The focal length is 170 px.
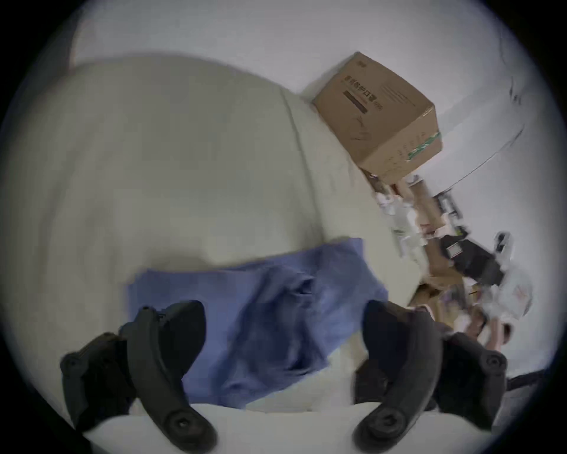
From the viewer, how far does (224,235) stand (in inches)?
8.75

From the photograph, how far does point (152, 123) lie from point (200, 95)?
195mm

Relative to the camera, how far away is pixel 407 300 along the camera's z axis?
44.5 cm

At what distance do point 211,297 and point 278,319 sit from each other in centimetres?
8.4

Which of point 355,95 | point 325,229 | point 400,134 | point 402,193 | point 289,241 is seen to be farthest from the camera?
point 402,193

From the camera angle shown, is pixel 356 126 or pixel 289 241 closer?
pixel 289 241

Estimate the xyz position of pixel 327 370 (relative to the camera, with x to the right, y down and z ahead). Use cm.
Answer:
(7.0, 23.2, 20.4)

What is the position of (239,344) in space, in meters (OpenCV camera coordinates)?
(-0.051, 0.135, 0.160)

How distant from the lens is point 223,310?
0.547 ft

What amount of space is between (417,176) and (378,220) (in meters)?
1.387

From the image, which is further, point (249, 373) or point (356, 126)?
point (356, 126)

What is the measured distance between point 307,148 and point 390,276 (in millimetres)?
470

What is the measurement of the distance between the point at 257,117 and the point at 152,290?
48.9 cm

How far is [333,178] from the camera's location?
488 millimetres

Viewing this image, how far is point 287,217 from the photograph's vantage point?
0.989ft

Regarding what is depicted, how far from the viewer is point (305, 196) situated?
0.359 meters

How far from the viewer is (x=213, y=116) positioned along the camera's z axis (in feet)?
1.048

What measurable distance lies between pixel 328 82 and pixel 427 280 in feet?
4.971

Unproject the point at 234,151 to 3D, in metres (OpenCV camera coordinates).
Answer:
(-0.099, -0.151, 0.304)

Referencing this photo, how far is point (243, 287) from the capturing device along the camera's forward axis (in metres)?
0.190

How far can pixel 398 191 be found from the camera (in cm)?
100.9

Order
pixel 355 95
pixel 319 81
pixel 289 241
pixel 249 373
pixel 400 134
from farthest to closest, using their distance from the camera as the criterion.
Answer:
1. pixel 319 81
2. pixel 355 95
3. pixel 400 134
4. pixel 289 241
5. pixel 249 373

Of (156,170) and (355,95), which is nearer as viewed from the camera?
(156,170)
